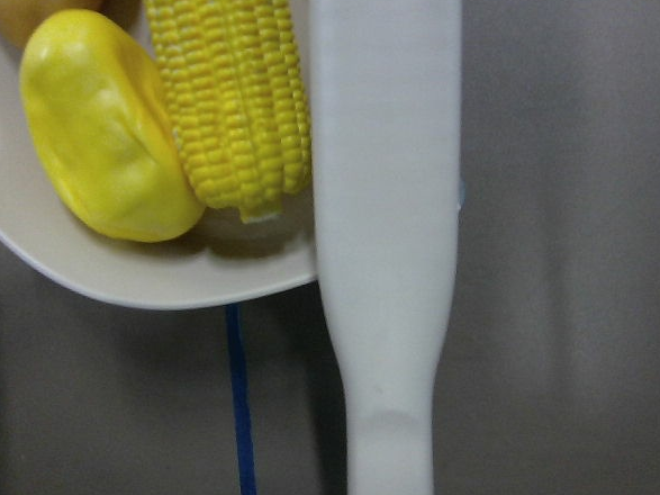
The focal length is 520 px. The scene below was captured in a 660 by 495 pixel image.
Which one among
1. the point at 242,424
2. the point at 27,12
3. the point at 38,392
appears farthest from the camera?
the point at 38,392

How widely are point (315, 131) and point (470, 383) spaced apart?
7.71 inches

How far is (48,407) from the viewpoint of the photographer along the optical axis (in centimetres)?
32.8

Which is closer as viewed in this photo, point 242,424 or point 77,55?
point 77,55

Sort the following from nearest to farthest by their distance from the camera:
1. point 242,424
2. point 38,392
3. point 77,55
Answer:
point 77,55 < point 242,424 < point 38,392

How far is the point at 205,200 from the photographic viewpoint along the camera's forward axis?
7.80 inches

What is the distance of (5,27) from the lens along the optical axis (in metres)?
0.226

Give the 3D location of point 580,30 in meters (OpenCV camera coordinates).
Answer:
(0.121, -0.105, 0.249)

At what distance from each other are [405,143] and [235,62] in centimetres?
9.5

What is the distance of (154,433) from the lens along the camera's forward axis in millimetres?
313

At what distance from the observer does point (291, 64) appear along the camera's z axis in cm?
19.2

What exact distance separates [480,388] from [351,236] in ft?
0.607

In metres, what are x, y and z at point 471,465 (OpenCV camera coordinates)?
(0.076, 0.116, 0.276)

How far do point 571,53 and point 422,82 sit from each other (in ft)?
0.568

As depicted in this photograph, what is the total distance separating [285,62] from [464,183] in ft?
0.390

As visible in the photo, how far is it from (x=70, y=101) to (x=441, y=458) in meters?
0.244

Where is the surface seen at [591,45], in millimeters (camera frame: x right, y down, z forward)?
(126, -97, 248)

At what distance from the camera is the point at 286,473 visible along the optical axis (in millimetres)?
298

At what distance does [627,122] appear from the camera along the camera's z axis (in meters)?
0.248

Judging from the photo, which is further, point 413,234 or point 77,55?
point 77,55

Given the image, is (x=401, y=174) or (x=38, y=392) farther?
(x=38, y=392)

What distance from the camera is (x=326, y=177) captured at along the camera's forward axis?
12.1 cm

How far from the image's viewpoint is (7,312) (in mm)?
328
